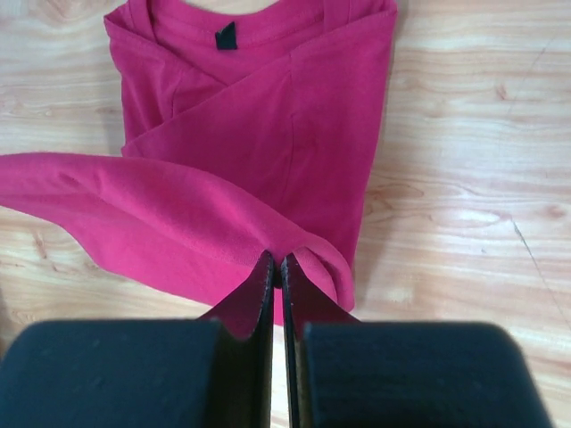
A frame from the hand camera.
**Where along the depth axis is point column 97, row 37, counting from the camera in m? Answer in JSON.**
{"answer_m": 0.309}

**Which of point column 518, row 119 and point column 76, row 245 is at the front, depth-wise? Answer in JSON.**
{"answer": "point column 518, row 119"}

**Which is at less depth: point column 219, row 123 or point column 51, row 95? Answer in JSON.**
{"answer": "point column 219, row 123"}

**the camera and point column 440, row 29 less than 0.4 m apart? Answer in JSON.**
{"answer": true}

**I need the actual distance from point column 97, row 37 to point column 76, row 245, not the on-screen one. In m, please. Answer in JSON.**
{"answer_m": 0.230}

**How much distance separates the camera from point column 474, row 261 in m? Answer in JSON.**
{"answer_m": 0.245}

